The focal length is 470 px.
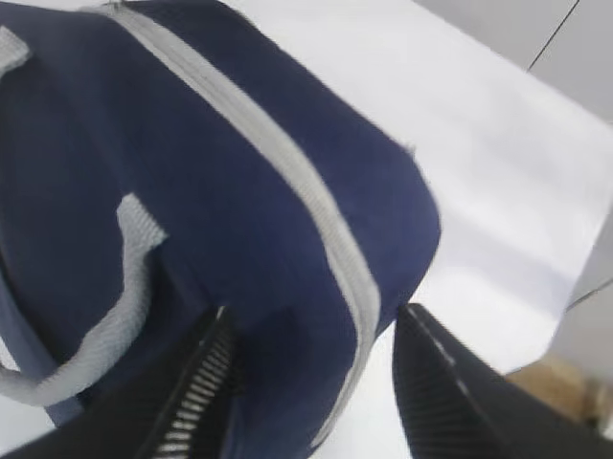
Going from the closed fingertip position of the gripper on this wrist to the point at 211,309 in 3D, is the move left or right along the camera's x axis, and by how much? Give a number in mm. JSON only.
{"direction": "left", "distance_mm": 25}

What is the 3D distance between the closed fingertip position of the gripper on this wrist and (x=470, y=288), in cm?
33.2

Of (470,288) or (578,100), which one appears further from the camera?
(578,100)

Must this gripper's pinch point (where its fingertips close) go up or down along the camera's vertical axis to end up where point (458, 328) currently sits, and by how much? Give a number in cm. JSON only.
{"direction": "down", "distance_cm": 6.0}

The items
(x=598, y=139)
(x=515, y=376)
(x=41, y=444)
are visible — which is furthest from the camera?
(x=598, y=139)

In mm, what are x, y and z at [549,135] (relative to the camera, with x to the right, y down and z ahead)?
(289, -94, 566)

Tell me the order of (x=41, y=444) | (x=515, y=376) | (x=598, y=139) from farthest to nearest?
(x=598, y=139), (x=515, y=376), (x=41, y=444)

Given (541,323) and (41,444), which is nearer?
(41,444)

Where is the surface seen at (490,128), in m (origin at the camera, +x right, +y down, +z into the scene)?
(0.214, -0.099, 0.551)

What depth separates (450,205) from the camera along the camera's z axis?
470mm

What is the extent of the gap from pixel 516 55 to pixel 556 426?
67.8cm

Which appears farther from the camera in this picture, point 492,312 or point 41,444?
point 492,312

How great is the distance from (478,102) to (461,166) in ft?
0.390

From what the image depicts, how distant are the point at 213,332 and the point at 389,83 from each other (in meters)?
0.512

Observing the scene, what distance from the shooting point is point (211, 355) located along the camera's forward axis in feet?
0.309

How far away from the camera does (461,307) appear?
1.329 ft

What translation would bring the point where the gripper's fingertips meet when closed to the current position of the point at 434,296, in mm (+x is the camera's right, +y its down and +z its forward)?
(107, 36, 286)

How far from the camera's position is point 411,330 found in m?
0.102

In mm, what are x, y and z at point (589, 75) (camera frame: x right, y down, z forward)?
(350, -172, 589)

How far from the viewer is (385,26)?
2.079 feet

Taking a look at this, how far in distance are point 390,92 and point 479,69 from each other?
0.148 meters

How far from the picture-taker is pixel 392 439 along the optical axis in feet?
1.096

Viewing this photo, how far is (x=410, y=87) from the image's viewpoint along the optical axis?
22.30 inches

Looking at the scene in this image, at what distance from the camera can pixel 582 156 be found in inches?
21.82

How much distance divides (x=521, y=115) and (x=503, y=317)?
0.933 feet

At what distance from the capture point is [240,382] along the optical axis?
116 millimetres

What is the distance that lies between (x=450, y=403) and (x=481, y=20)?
687mm
